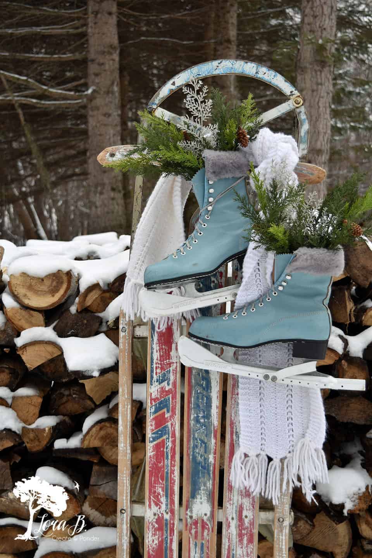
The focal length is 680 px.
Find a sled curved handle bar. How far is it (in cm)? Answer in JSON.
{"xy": [243, 71], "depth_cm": 108.7}
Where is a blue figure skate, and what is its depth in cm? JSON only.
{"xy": [277, 323], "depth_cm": 97.8}
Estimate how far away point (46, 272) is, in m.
1.26
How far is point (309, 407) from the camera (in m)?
1.05
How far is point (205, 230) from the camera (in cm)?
102.5
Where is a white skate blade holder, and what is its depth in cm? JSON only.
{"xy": [261, 372], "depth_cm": 101.7}
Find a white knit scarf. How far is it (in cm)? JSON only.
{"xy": [260, 401], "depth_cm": 105.5}
